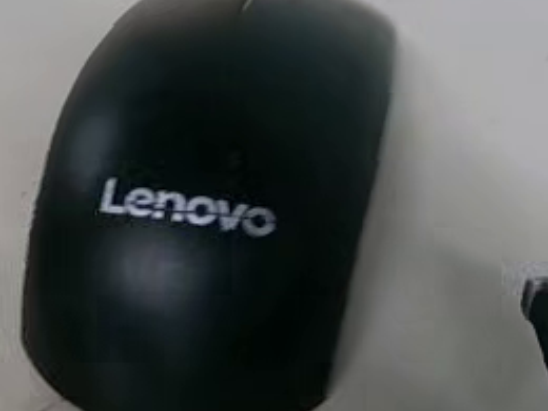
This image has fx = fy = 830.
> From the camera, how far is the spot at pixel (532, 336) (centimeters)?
The depth of the spot at pixel (532, 336) is 13.7 cm.
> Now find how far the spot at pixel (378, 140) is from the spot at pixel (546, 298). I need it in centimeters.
The Euclidean distance from the spot at pixel (546, 298) to the spot at pixel (378, 140) measures 5.8 cm.
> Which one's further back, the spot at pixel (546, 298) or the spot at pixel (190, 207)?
Given the spot at pixel (546, 298) and the spot at pixel (190, 207), the farther one from the lens is the spot at pixel (190, 207).
